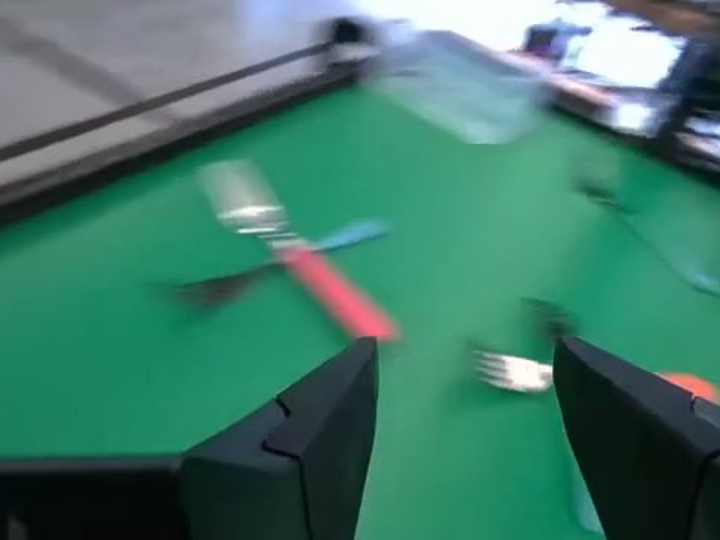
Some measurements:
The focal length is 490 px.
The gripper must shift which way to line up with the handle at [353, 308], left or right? left
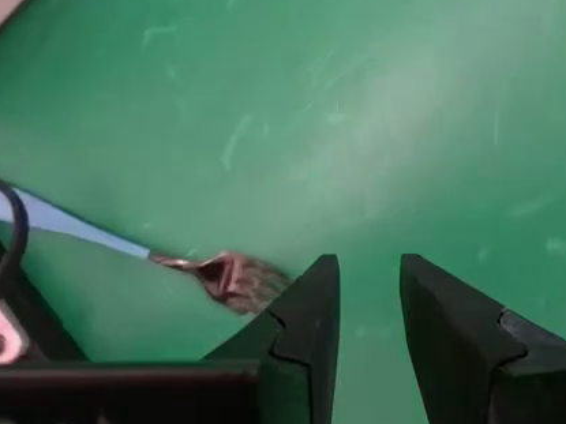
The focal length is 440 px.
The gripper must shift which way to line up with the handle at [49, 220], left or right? left
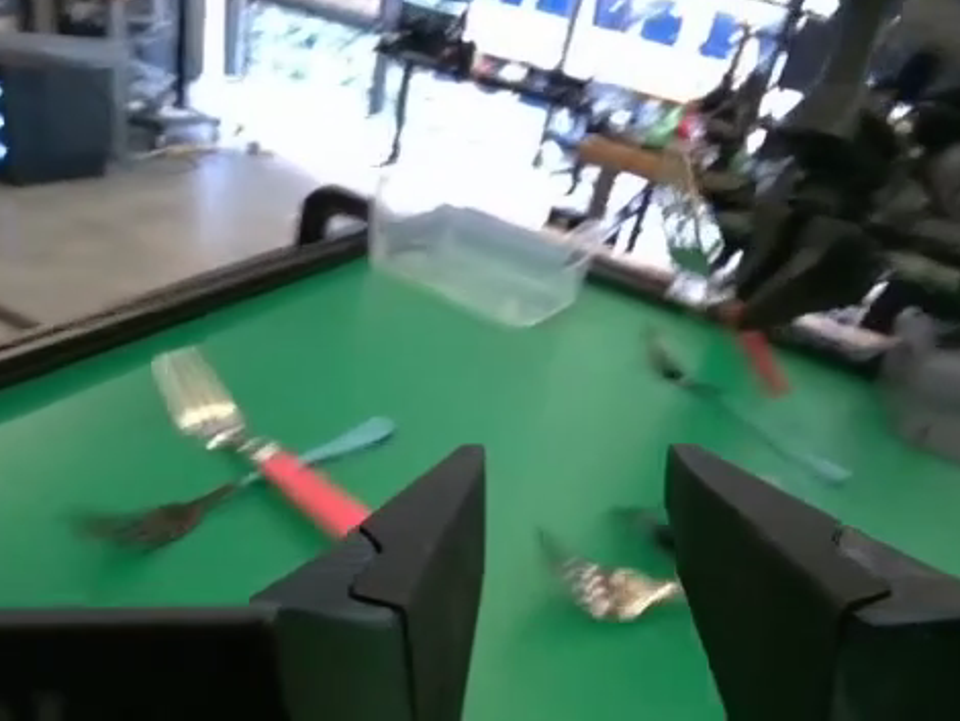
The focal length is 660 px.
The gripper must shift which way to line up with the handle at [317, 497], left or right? left
